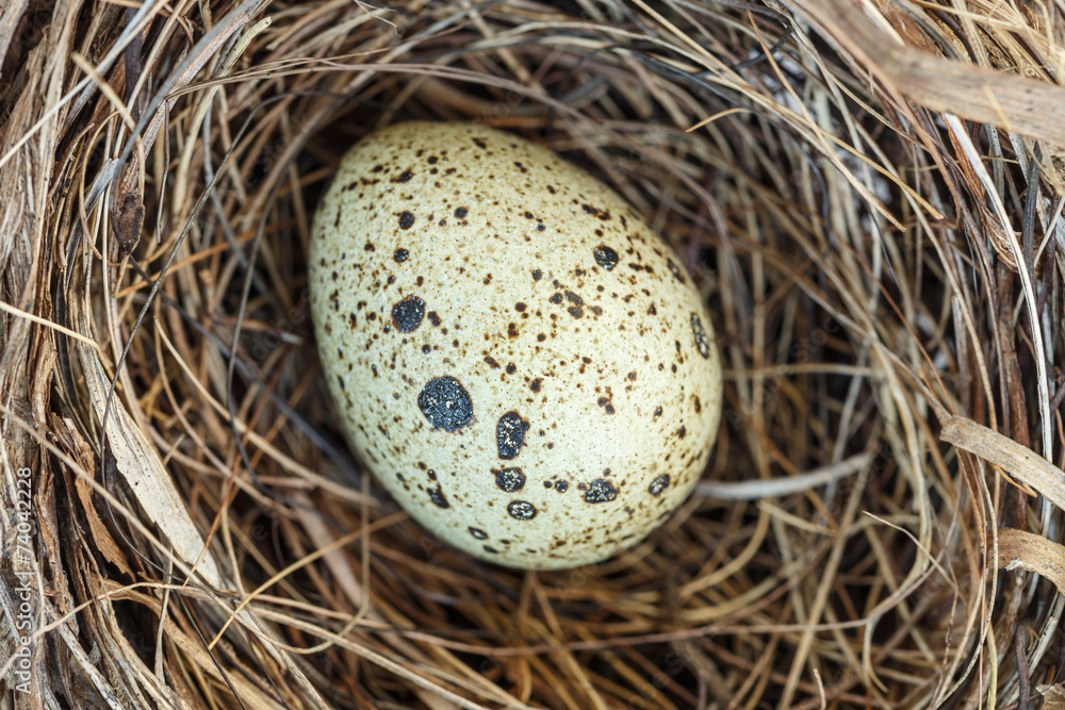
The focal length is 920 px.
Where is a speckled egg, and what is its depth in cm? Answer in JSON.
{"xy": [511, 346], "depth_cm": 5.8}
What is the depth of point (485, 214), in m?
0.060
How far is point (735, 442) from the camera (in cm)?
8.2
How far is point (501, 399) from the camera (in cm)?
5.9
